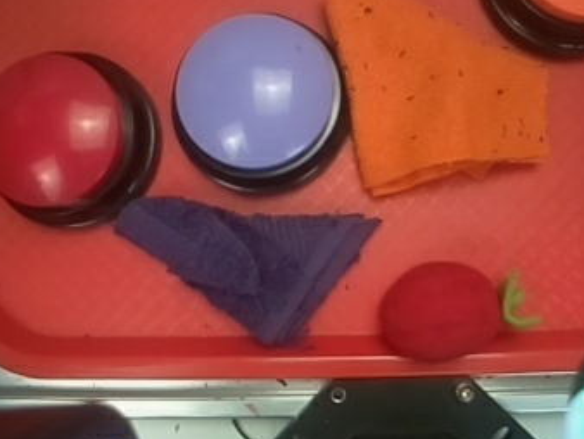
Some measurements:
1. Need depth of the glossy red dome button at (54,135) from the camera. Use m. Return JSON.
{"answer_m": 0.248}
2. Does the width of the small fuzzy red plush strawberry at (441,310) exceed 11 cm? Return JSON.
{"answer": false}
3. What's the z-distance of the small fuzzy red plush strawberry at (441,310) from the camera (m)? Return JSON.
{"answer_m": 0.242}
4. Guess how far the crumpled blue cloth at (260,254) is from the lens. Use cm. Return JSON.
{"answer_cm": 26.8}
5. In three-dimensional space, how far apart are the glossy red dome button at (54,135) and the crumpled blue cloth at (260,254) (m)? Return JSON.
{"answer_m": 0.105}
